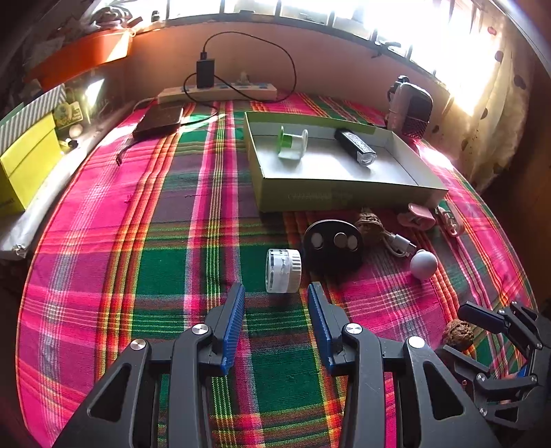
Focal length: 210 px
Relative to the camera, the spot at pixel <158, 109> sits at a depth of 0.30 m.
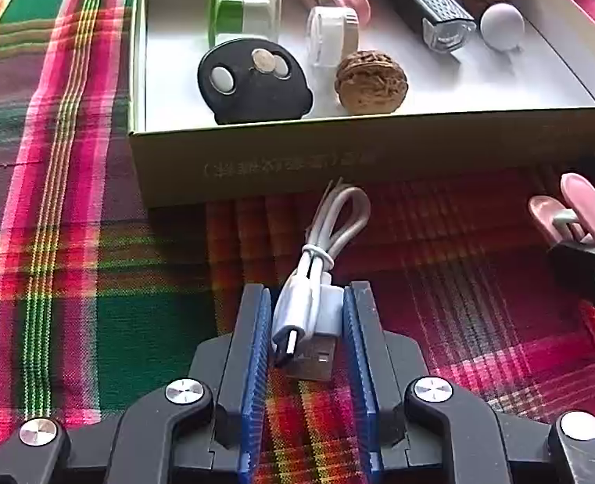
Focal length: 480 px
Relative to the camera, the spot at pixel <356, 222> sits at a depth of 0.15 m.
